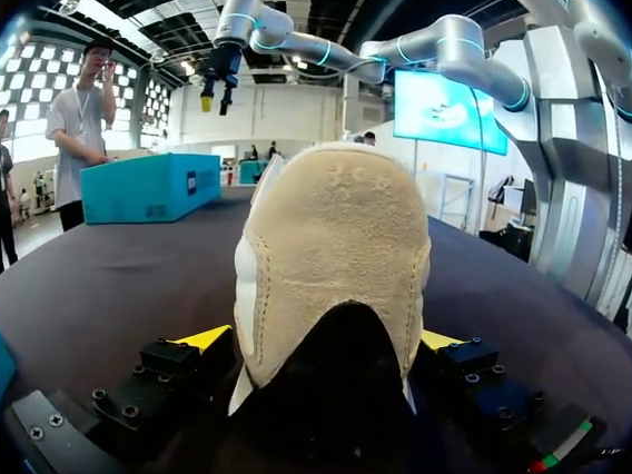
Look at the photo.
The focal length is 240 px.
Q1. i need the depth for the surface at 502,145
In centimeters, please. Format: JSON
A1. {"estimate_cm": 133.9}

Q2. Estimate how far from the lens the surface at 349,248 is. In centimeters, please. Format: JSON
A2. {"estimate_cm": 6.2}

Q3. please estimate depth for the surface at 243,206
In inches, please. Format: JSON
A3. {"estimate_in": 23.2}

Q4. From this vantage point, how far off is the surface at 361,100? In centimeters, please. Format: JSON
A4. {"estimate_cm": 578.1}

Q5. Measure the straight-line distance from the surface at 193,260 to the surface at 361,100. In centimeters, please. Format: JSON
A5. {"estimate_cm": 690.0}

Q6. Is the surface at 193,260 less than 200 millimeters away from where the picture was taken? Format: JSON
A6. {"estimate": false}

